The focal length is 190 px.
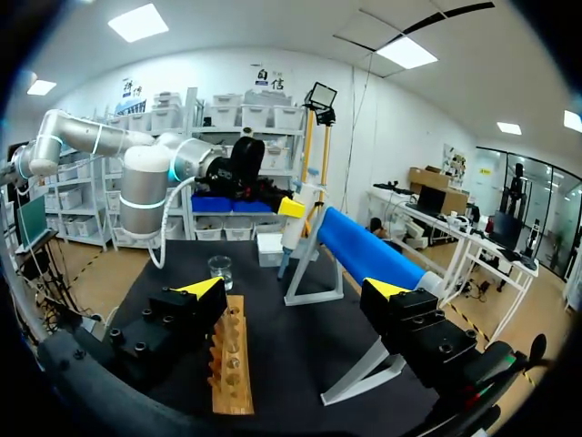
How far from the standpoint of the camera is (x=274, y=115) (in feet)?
5.884

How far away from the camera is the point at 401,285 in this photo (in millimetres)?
179

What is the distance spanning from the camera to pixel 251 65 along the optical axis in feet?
6.110

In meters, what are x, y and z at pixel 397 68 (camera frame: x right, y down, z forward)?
(1.476, -2.074, 1.870)

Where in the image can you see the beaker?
[219,270]

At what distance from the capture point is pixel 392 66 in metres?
1.843

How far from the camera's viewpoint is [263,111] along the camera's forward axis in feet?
5.534

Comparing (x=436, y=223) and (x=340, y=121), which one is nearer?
(x=436, y=223)

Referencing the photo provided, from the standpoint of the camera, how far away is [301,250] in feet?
2.296

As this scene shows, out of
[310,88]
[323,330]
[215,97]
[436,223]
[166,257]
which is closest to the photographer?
[323,330]

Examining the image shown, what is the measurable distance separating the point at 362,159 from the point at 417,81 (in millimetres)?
1717

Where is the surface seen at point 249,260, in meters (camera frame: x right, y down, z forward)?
(-0.161, 0.168, 0.654)

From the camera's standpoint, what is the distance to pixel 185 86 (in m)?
1.743

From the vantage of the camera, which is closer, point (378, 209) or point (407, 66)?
point (407, 66)

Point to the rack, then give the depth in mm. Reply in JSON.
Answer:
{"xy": [232, 360], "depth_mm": 215}

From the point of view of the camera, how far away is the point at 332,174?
2.564 metres

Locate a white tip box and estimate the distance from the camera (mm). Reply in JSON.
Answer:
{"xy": [268, 247], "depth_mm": 632}

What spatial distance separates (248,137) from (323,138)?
226.9 centimetres

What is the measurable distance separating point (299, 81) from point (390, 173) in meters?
1.978

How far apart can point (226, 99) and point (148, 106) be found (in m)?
1.257
